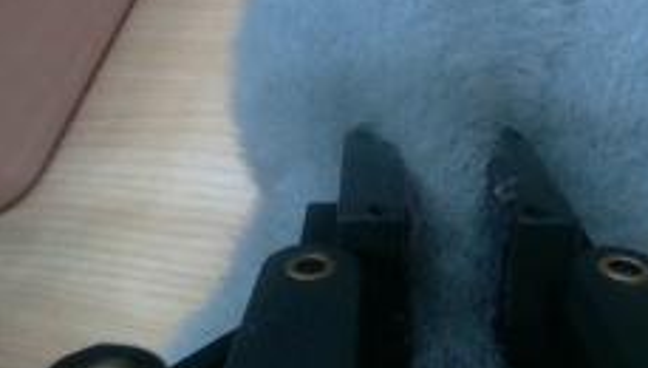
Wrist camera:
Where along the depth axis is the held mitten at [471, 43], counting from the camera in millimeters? 101
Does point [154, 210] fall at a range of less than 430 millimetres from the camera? yes
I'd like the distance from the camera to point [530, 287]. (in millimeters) 77
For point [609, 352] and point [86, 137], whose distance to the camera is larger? point [86, 137]
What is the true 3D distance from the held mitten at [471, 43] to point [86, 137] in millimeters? 227
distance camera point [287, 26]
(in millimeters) 118
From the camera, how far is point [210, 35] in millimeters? 293
